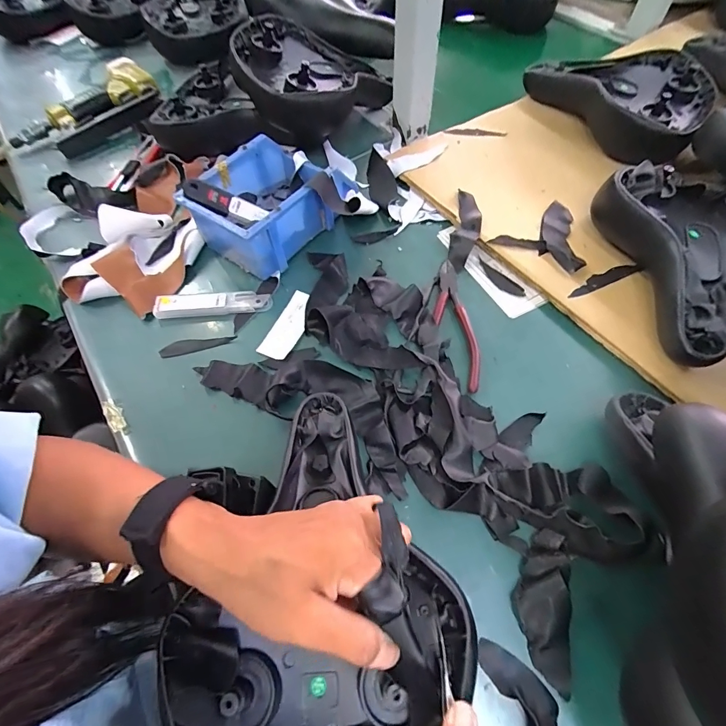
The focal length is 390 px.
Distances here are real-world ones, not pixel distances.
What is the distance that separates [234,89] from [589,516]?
67.2 cm

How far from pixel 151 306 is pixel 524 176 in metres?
0.494

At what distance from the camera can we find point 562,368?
39.3cm

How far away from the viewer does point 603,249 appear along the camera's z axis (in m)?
0.459

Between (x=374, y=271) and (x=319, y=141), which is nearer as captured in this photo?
(x=374, y=271)

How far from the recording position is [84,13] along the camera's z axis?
2.528 ft

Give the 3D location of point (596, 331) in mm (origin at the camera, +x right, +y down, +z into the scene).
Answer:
(239, -33, 403)

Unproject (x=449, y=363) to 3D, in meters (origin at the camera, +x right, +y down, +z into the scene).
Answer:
(0.088, 0.001, 0.399)

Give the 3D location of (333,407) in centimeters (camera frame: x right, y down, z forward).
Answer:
(-2.6, 4.0, 34.8)

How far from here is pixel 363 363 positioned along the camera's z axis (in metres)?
0.395

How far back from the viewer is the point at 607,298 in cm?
41.7

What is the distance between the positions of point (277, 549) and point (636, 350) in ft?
1.254

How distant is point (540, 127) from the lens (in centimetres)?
57.6

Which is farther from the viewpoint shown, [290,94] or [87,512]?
[290,94]

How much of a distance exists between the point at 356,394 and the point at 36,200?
22.28 inches

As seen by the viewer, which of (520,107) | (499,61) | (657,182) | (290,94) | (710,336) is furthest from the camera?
(499,61)

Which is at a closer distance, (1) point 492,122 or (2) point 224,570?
(2) point 224,570

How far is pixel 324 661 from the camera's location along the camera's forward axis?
249 millimetres

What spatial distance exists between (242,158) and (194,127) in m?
0.137

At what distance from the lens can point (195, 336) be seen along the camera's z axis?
0.427 metres

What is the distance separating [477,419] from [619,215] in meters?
0.266

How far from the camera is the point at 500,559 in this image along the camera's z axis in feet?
1.018

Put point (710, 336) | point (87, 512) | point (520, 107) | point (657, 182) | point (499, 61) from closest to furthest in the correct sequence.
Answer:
point (87, 512) < point (710, 336) < point (657, 182) < point (520, 107) < point (499, 61)
